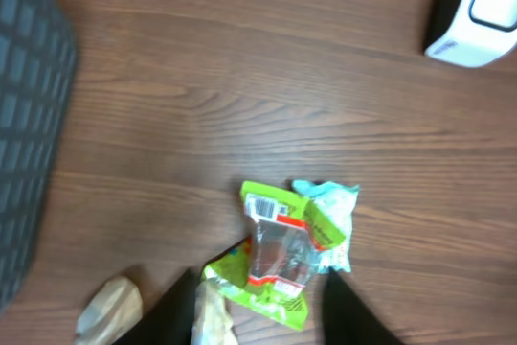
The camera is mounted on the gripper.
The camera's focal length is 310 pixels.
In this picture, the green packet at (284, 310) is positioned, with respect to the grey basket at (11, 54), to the right.
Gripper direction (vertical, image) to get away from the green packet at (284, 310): up.
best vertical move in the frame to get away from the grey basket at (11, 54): down
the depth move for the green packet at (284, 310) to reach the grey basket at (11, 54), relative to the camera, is closer
